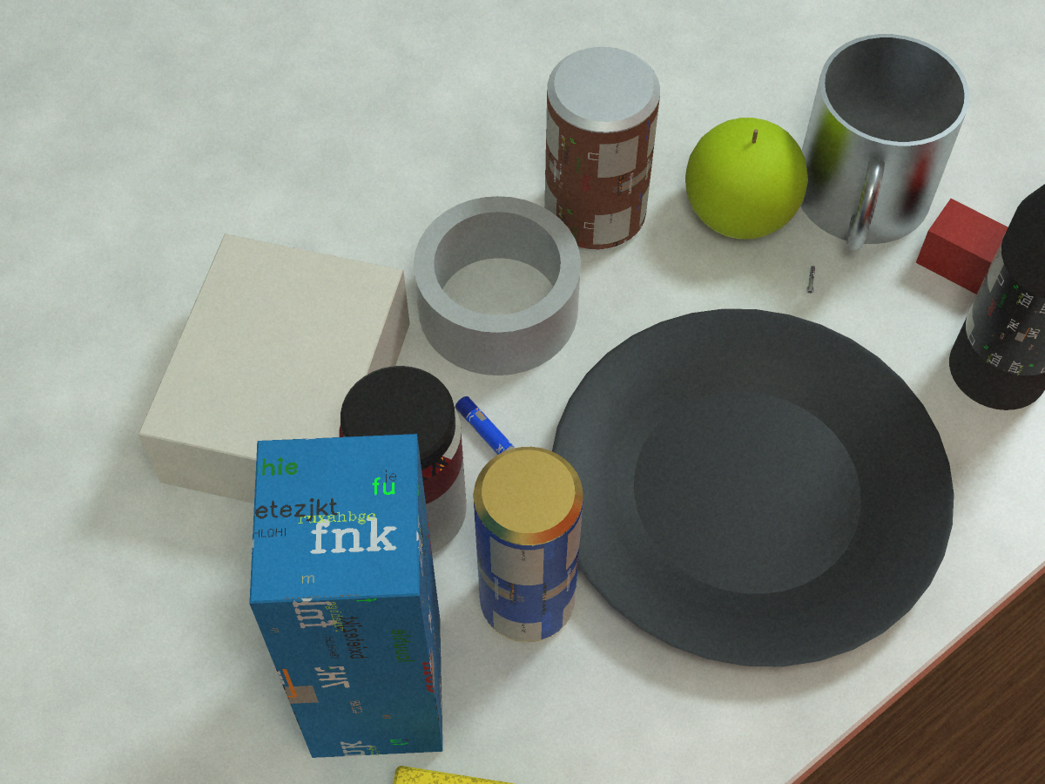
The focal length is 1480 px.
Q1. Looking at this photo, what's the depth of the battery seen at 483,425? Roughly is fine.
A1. 872 millimetres.

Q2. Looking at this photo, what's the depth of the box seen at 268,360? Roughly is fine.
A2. 838 millimetres.

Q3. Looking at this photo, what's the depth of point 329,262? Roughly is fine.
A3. 872 millimetres.

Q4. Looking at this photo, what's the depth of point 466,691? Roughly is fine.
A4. 800 millimetres.

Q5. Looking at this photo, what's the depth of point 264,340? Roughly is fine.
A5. 845 millimetres.

